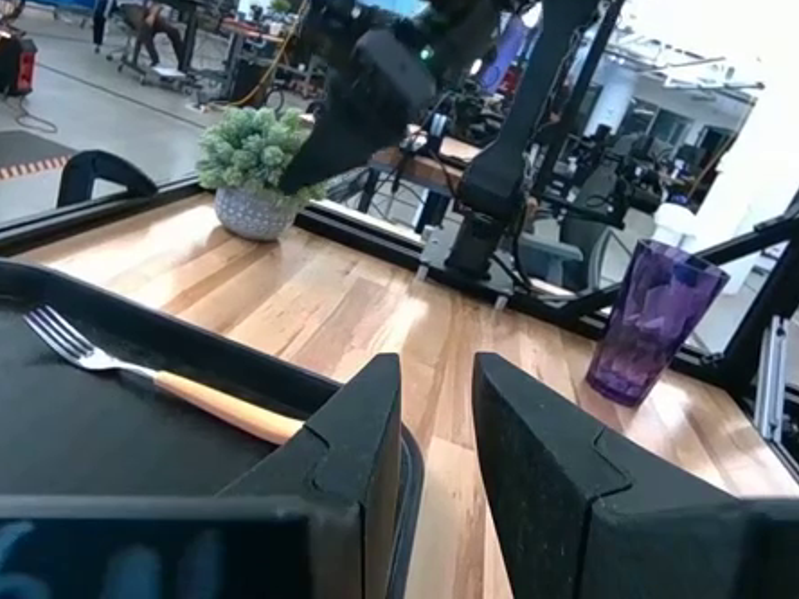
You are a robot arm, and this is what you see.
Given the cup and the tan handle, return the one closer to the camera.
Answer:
tan handle
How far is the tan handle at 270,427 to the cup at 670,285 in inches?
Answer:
15.4
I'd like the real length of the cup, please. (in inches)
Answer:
6.5
